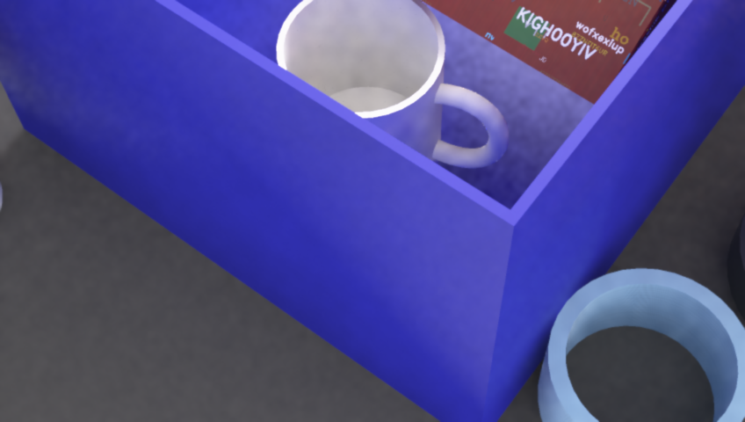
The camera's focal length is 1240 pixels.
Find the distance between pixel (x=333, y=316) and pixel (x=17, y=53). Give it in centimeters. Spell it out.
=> nineteen centimetres
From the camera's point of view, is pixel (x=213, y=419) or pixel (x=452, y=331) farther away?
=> pixel (x=213, y=419)
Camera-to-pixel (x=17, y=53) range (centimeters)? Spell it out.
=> fifty-eight centimetres
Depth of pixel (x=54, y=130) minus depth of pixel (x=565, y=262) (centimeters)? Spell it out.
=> thirteen centimetres
